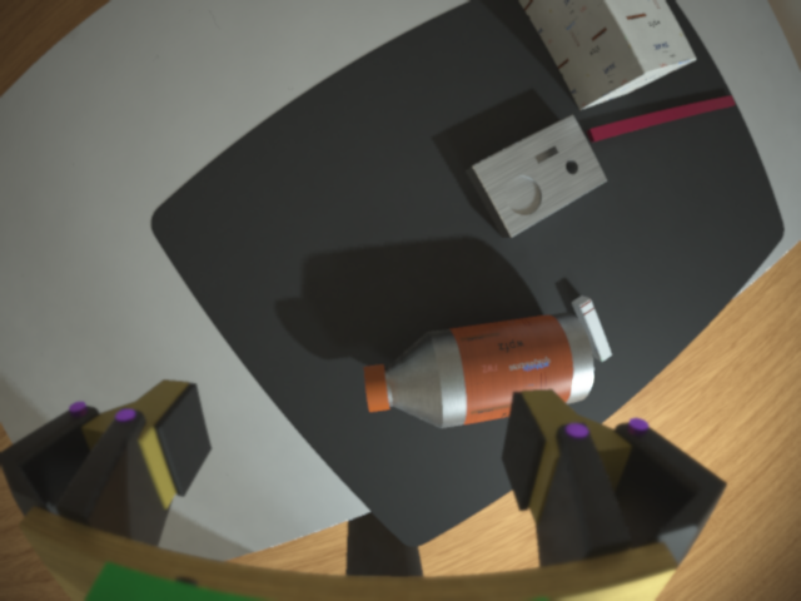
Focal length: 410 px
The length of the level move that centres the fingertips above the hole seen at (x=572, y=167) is 18.1 cm.
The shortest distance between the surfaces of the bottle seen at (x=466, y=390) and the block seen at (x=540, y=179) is 5.6 cm.
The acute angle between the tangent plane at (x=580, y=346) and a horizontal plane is 31 degrees.
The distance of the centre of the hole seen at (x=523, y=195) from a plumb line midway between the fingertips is 13.6 cm.
